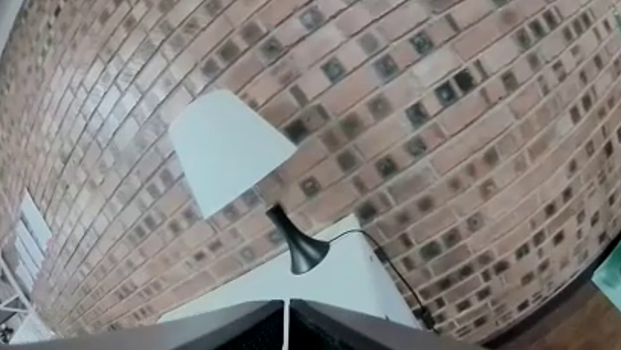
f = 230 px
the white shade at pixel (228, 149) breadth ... 15.9 centimetres
